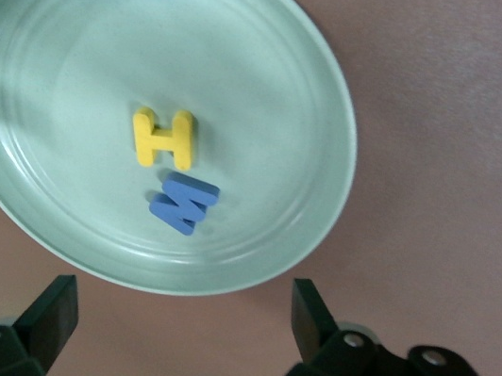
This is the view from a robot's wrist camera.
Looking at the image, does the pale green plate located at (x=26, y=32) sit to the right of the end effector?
no
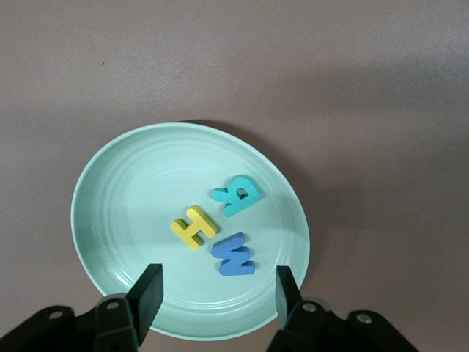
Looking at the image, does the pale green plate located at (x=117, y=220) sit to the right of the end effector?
no
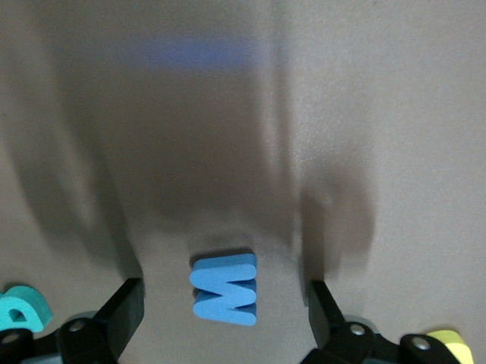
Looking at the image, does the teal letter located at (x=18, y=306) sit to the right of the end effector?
no
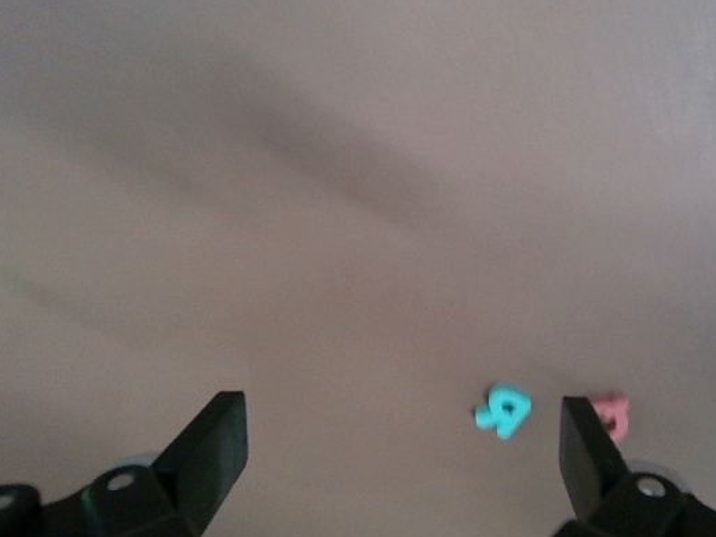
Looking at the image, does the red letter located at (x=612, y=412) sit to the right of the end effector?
yes
